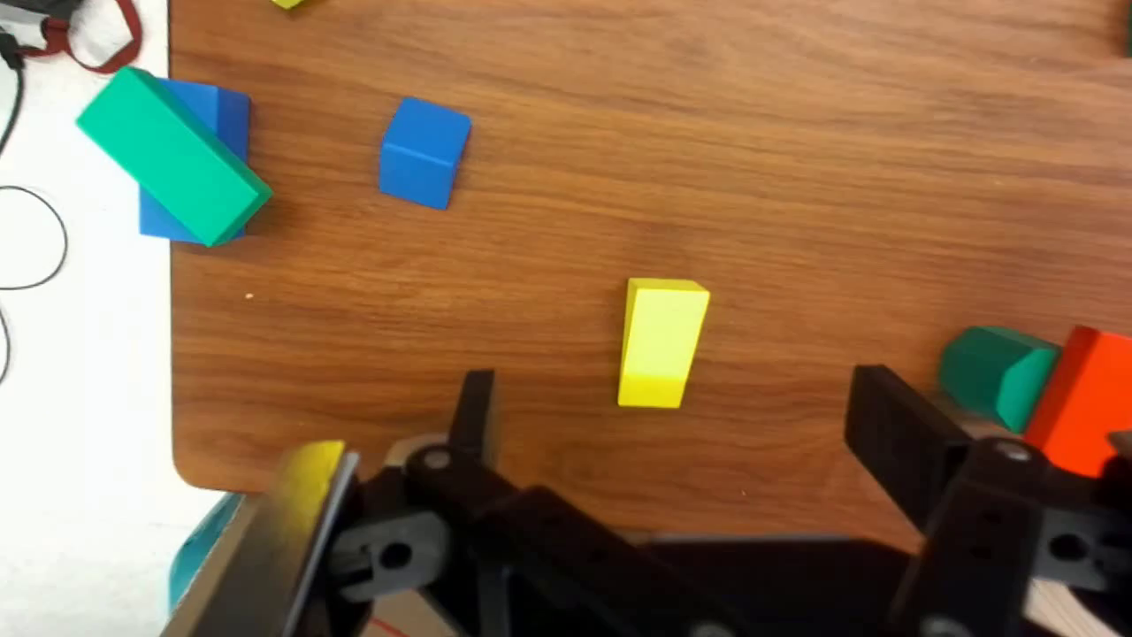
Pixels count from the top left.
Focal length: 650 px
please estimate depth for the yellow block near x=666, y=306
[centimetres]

About 26.6 cm.

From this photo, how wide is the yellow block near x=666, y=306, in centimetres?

About 3.0 cm.

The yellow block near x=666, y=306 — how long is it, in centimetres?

About 5.7 cm.

